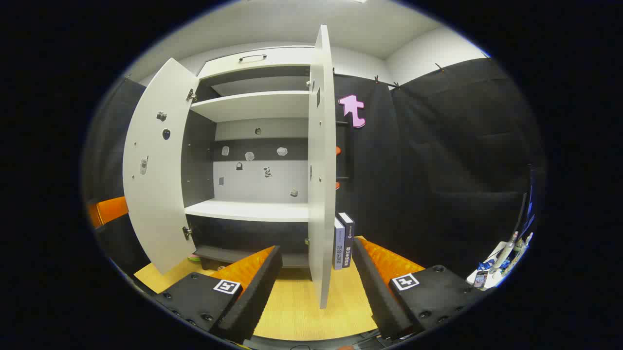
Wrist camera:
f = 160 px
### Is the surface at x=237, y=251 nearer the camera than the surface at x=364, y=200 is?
Yes

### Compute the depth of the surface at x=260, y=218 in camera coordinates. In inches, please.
17.0 inches

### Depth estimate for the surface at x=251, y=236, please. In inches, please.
25.6 inches

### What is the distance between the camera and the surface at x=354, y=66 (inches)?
39.6 inches

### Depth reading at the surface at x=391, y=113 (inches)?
37.2 inches

